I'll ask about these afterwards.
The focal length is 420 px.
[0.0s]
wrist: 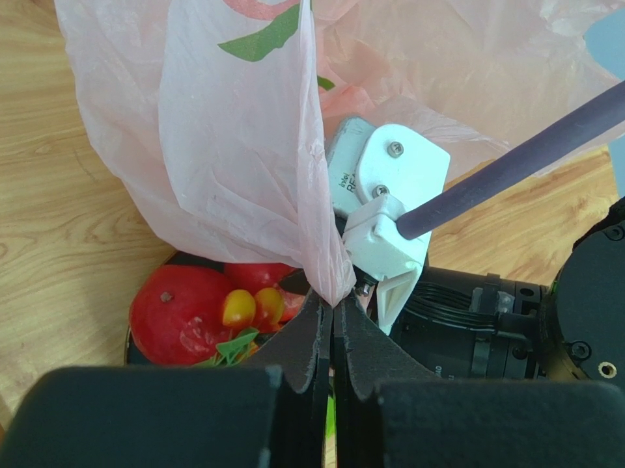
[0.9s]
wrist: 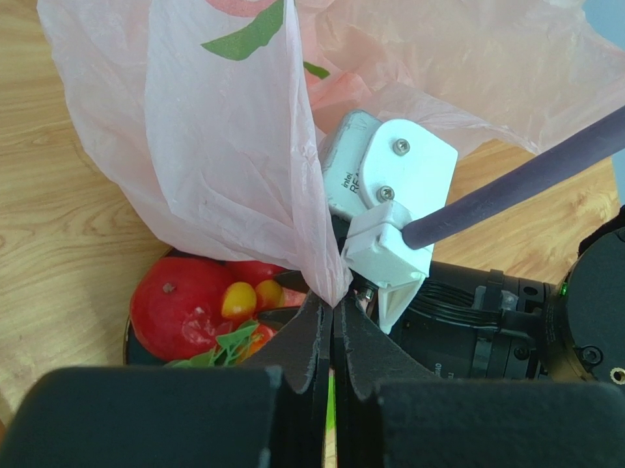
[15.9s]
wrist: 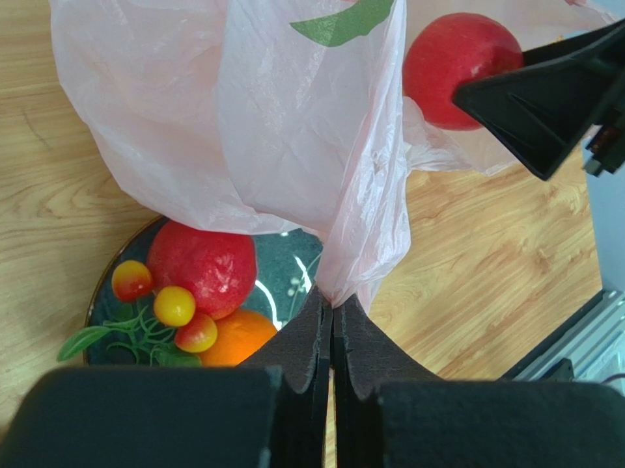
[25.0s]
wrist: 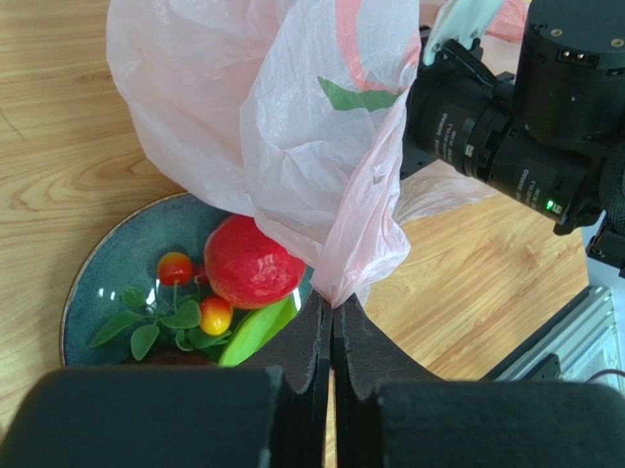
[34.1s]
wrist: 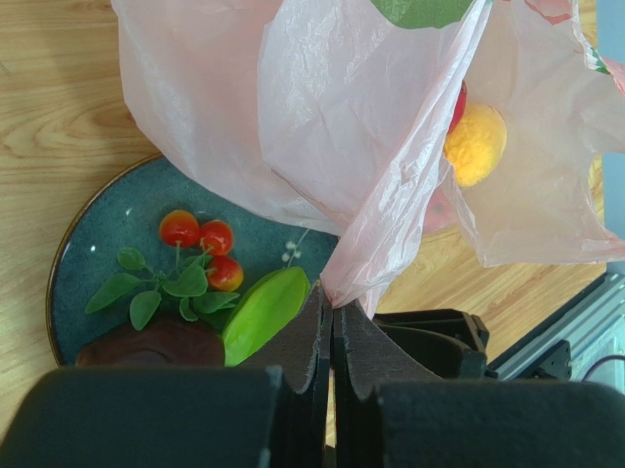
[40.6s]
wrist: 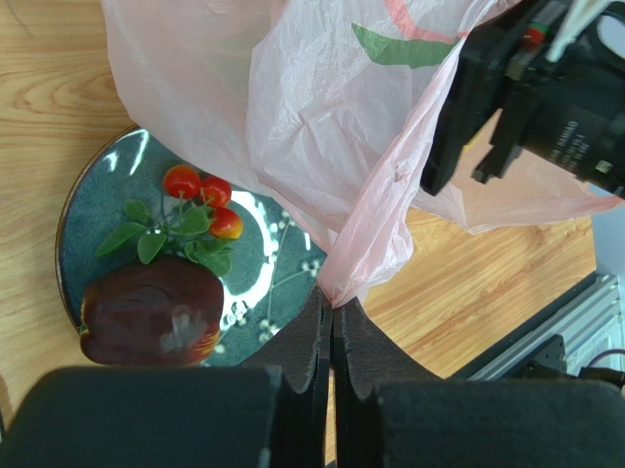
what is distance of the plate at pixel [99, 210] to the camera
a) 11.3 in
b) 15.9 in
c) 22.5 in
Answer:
a
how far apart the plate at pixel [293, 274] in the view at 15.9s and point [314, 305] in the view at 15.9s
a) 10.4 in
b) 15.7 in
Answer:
a
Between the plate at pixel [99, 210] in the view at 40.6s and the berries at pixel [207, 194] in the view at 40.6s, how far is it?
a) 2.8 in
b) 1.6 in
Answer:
a
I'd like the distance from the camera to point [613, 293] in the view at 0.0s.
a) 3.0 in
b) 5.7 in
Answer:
b
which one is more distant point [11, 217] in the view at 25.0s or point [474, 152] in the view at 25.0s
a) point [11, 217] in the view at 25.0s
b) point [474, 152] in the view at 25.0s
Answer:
a
